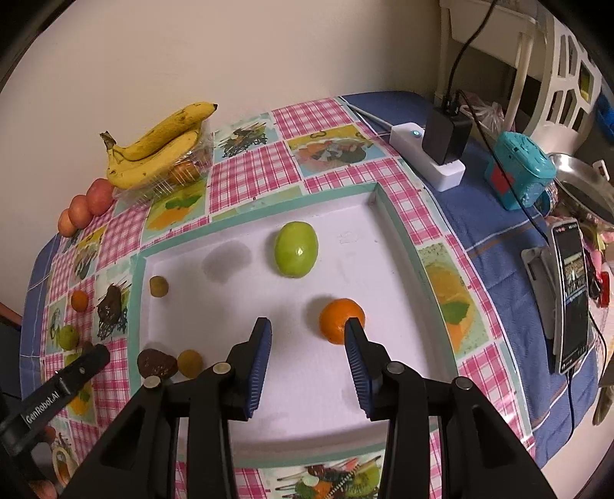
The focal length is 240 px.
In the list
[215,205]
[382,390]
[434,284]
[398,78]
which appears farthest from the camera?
[398,78]

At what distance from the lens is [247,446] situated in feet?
0.509

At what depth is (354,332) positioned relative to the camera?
0.322 ft

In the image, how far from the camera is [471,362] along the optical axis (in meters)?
0.158

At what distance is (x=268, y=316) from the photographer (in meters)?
0.206

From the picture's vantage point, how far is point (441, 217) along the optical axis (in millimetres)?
228

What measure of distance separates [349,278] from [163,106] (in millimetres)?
452

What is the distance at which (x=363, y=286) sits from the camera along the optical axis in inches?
8.09

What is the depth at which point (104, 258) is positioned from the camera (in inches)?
11.22

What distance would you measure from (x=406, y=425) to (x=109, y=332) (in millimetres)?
349

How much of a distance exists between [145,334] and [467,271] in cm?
35.1

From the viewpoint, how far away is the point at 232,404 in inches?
2.45

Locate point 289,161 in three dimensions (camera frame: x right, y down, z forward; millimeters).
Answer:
(-22, -138, 294)

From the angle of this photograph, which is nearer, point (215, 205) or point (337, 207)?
point (337, 207)

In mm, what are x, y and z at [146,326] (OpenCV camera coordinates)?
(-181, 71, 216)

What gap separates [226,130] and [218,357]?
0.399 metres

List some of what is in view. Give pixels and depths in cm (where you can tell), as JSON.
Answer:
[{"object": "teal box", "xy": [518, 171]}, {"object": "phone", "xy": [574, 296]}, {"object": "white power strip", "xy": [426, 161], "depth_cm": 24.2}, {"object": "orange", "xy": [342, 321]}, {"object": "green fruit", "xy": [296, 250], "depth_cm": 19.3}]

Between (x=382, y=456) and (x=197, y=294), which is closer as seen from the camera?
(x=382, y=456)
